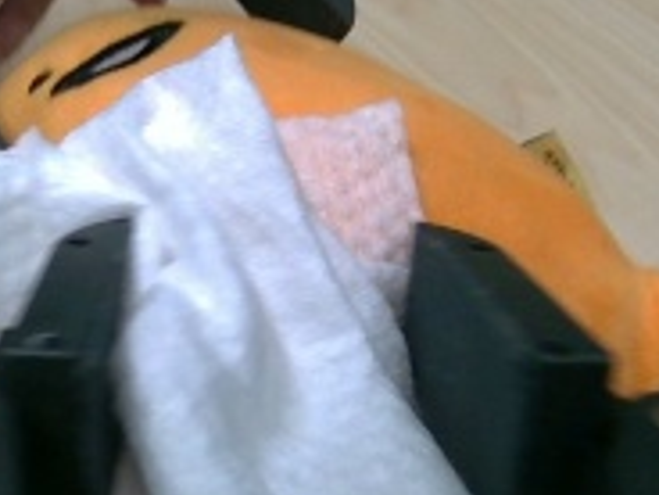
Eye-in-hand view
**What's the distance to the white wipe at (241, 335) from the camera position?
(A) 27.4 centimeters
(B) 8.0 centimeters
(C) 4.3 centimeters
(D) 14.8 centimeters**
B

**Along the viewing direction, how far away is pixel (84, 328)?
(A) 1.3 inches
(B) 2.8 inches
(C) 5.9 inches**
B

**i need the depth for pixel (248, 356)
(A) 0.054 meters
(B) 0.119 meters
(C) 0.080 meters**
C

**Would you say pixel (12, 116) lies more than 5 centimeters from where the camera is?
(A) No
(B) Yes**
B

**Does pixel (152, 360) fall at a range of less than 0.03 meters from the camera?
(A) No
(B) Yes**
A

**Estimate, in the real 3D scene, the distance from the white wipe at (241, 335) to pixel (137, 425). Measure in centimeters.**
1.4 centimeters

